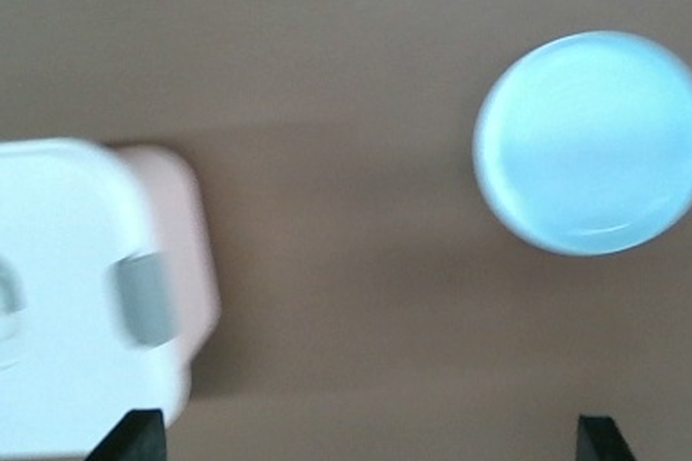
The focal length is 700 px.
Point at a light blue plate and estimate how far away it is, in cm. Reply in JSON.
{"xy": [593, 129], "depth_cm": 57.8}
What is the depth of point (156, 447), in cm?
14.4
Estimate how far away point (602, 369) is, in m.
0.628
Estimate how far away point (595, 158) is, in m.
0.583
